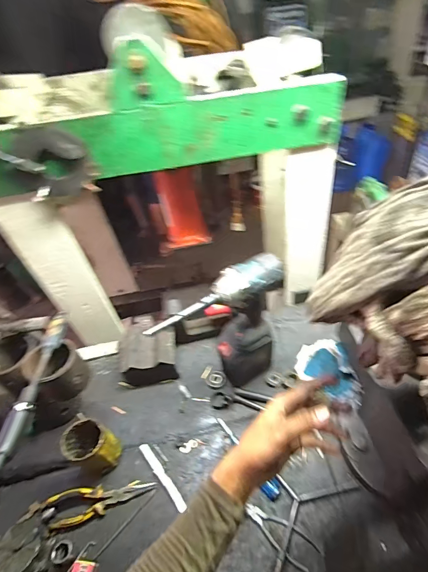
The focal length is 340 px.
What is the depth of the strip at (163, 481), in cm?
67.5
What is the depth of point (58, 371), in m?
0.595
